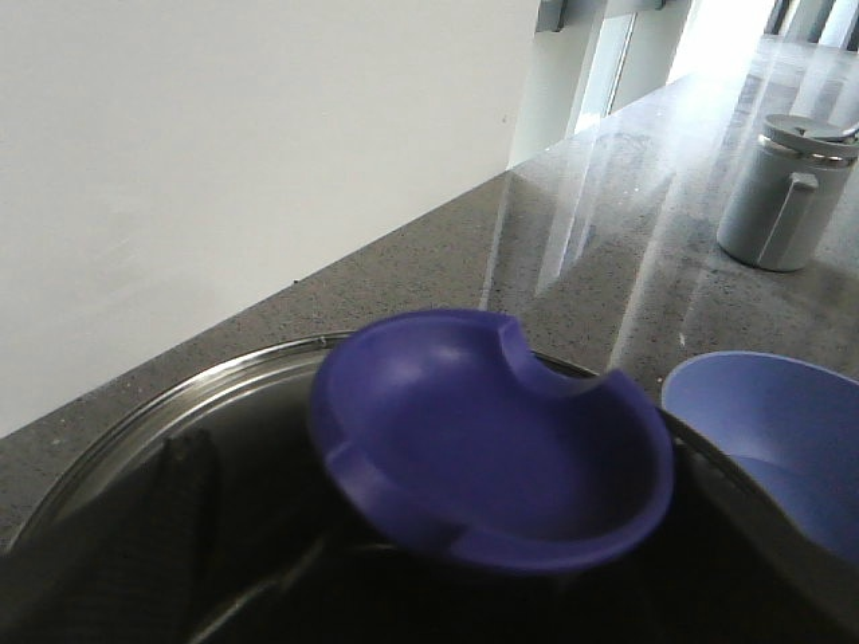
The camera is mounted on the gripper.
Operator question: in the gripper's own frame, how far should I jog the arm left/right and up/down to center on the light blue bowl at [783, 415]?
The alignment correction needed for the light blue bowl at [783, 415] in the gripper's own frame is 7.8 inches to the right and 4.7 inches down.
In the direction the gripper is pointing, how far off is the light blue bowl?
8.8 inches in the pointing direction.
